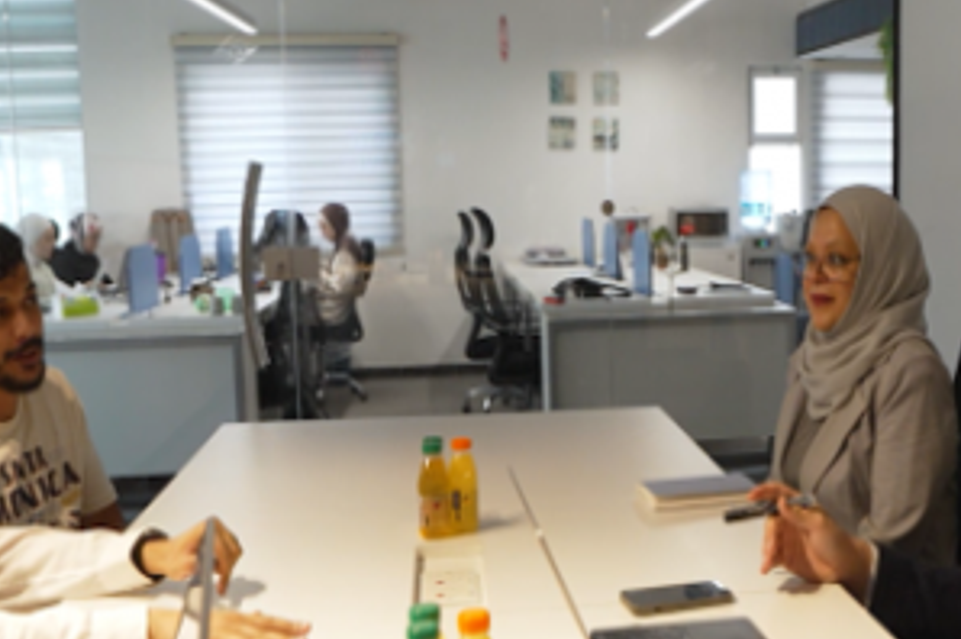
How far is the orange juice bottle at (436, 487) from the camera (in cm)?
186.4
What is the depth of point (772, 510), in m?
1.921
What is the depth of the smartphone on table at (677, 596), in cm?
151.7
